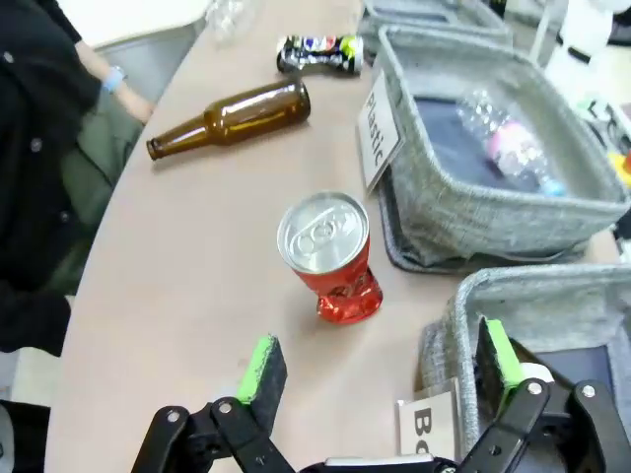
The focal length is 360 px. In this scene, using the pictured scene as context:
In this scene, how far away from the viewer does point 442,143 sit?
388 mm

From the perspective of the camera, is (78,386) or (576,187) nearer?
(78,386)

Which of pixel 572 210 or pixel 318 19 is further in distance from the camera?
pixel 318 19

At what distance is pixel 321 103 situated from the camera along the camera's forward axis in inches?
17.54

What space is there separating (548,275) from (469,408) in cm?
11.6

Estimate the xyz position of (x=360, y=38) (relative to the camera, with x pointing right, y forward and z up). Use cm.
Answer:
(6.3, 44.6, 28.7)

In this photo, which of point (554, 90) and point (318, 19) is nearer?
point (554, 90)

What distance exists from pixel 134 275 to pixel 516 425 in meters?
0.333

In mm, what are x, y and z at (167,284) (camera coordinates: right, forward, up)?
(-137, 310, -39)

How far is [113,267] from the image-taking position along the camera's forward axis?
32.1 centimetres

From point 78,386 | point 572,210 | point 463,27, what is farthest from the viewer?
point 463,27

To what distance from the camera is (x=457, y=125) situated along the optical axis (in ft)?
1.337

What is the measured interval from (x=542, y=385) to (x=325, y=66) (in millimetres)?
499

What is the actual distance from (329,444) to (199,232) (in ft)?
0.749

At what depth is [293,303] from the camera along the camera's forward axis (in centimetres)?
29.9

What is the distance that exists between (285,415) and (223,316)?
98 mm

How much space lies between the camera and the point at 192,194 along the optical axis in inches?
14.45

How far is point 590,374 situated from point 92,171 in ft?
1.992

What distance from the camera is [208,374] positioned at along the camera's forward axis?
0.265m

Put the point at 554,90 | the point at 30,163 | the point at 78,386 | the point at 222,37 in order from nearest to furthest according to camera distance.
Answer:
the point at 78,386
the point at 30,163
the point at 554,90
the point at 222,37

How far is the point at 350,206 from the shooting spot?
0.198 m

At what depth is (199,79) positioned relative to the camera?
495 millimetres

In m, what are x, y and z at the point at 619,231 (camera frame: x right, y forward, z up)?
(0.474, 0.412, 0.017)
